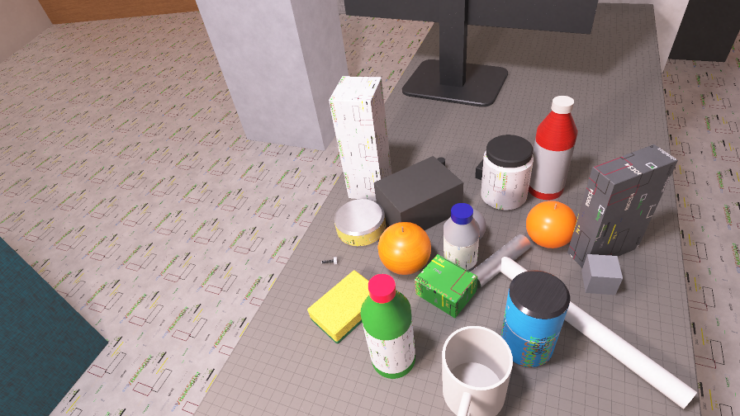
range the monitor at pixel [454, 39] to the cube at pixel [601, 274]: 23.5 in
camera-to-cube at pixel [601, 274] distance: 24.3 in
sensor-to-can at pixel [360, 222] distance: 29.4 in
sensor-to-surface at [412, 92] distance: 41.7 in
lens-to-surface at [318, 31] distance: 80.1 in
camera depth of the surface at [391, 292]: 19.2 in
